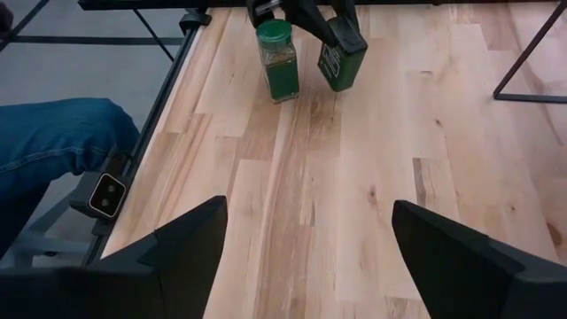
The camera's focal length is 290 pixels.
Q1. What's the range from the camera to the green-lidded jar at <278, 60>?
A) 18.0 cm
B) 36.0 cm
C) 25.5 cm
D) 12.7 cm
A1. B) 36.0 cm

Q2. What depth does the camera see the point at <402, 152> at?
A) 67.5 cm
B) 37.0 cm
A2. B) 37.0 cm

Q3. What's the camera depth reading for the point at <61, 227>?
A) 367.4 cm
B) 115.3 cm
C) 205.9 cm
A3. B) 115.3 cm

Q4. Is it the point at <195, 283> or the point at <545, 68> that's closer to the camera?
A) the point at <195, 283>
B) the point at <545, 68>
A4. A) the point at <195, 283>

